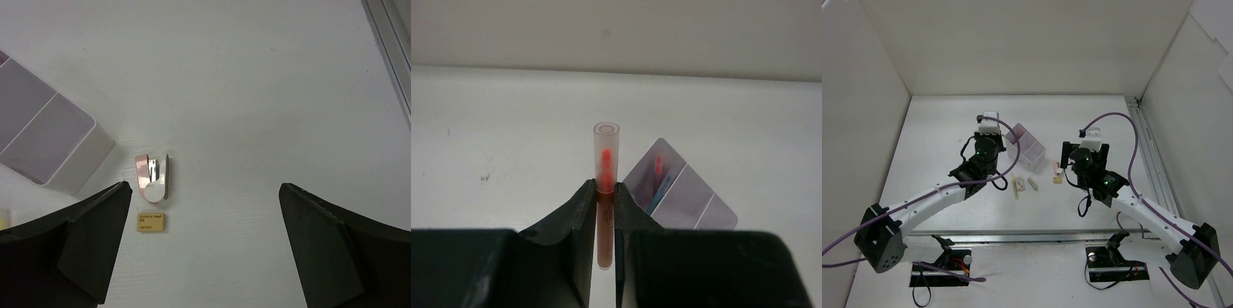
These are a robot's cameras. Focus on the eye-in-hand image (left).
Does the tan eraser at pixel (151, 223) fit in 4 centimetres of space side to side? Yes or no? yes
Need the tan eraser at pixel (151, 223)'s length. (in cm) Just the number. 3.4
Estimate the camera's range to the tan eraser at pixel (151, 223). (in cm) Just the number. 30.7
